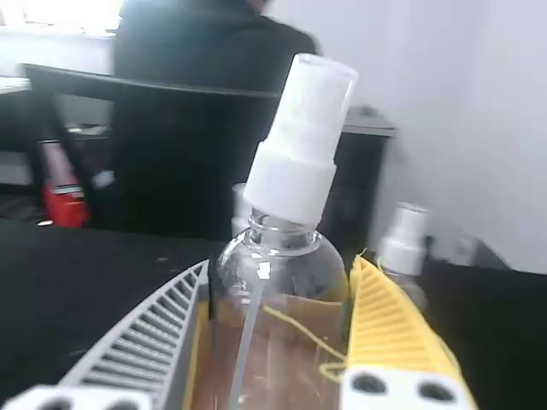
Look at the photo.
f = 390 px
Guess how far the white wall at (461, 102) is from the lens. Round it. about 151 cm
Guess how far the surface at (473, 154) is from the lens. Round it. about 146 cm
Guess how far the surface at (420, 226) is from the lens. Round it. about 24 cm
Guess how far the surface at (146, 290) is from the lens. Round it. about 39 cm
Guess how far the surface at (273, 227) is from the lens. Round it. about 11 cm
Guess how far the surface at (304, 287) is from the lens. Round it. about 11 cm
